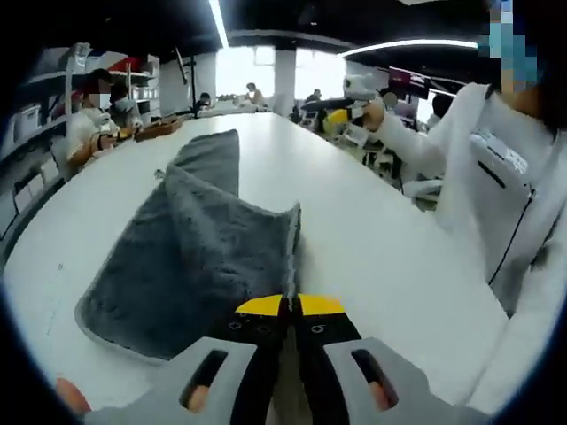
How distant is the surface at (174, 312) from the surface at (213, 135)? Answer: 62.1 cm
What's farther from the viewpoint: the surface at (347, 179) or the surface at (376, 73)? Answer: the surface at (376, 73)
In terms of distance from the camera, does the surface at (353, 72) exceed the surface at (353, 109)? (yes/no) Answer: yes
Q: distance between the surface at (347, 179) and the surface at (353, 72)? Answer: 652.6 cm
